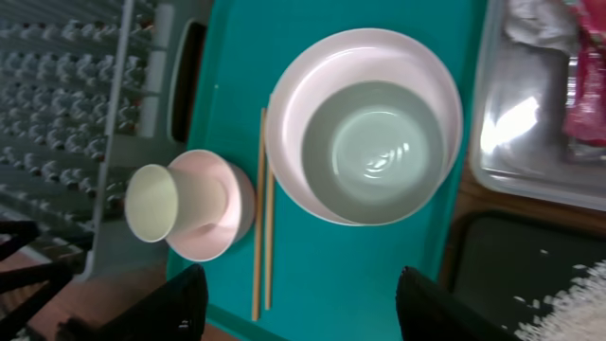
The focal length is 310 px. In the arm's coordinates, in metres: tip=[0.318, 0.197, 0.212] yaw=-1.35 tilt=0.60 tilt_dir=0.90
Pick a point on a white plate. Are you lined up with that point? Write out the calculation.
White plate: pixel (363, 55)
Going straight down, the gripper lands at: (387, 214)
Offset right in the picture ≈ -0.025 m
Offset up in the picture ≈ 0.151 m
Picture right, in the arm's axes = (cos(yaw), sin(yaw)) = (cos(-1.35), sin(-1.35)) = (0.219, -0.976)
Picture up, in the arm's axes = (-sin(yaw), cos(yaw)) = (0.976, 0.219)
Move = offset right * picture right + offset up * picture up = -0.025 * (0.219, -0.976) + 0.151 * (0.976, 0.219) = (0.142, 0.057) m
Target = tip + move = (0.318, 0.197) + (0.142, 0.057) = (0.460, 0.254) m
Length of the move = sqrt(0.142^2 + 0.057^2) = 0.153 m
Lined up (within 0.02 m)? 0.153 >= 0.02, so no
